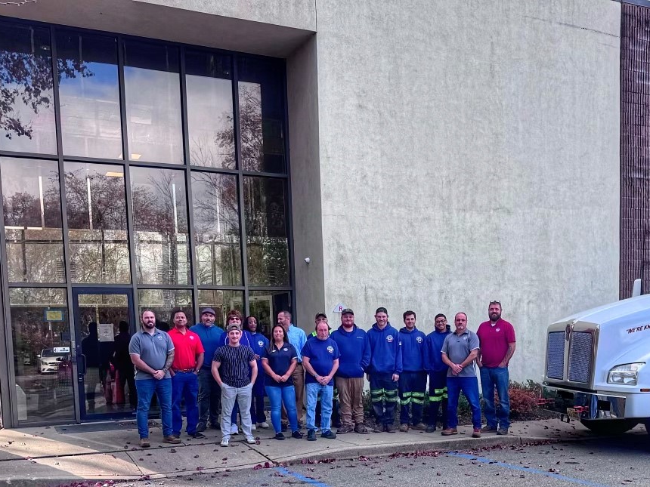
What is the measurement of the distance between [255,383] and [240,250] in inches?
118

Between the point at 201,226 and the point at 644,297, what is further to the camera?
the point at 201,226

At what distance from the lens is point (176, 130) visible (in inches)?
499

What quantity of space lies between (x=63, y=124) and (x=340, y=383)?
625cm

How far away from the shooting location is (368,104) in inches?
504

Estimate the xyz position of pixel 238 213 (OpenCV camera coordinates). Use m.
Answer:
(-1.57, -0.55, 13.01)

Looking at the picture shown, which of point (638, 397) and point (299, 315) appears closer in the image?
point (638, 397)

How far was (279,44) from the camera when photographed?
42.5 ft

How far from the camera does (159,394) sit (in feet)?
32.1

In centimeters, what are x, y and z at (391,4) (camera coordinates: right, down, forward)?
(124, -443, 1307)

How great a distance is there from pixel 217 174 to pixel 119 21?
9.81ft

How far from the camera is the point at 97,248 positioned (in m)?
11.9

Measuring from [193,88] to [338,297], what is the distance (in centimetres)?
456

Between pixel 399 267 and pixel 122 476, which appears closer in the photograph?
pixel 122 476

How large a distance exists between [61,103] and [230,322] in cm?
498

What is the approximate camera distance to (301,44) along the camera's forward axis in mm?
12887

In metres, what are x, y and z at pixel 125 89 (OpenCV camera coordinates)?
(-3.41, -2.64, 12.33)

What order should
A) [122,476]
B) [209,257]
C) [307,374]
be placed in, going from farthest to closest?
[209,257] → [307,374] → [122,476]

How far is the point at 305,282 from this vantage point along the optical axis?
13.0 meters

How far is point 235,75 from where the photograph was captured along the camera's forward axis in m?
13.1

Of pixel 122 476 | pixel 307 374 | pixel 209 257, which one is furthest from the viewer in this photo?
pixel 209 257

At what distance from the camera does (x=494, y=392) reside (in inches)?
439

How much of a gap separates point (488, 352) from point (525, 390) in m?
2.76
